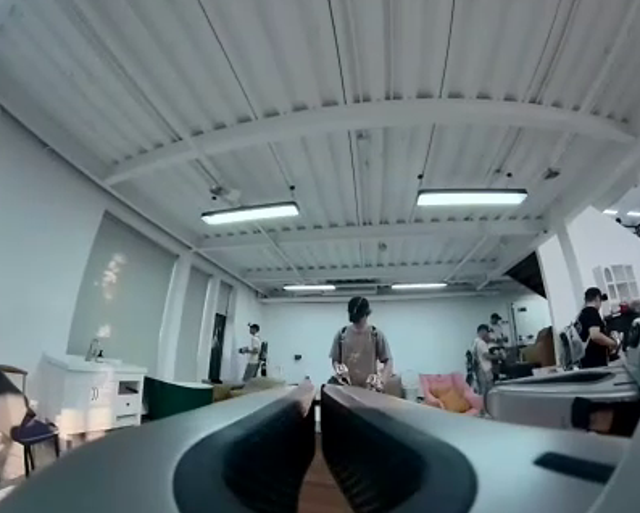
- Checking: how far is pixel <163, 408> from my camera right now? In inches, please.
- approx. 95.0 in
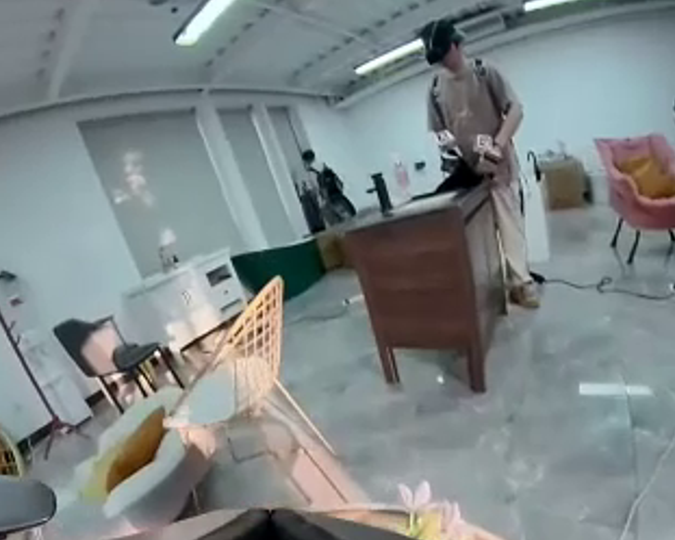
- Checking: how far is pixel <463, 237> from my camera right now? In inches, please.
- approx. 46.8 in
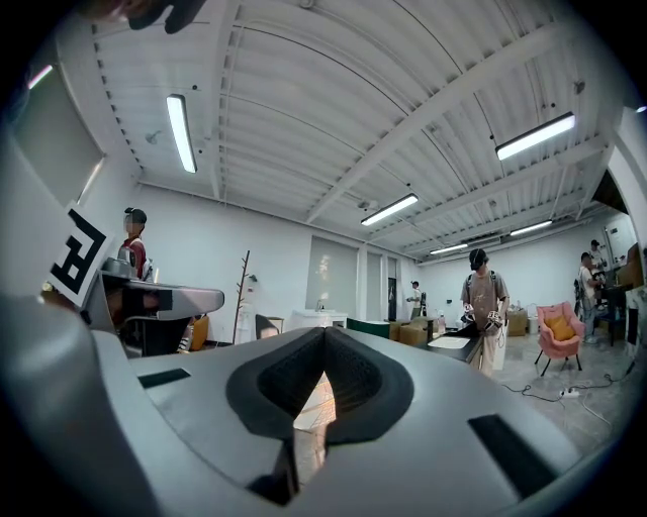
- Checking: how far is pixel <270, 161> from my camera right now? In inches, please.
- approx. 80.3 in
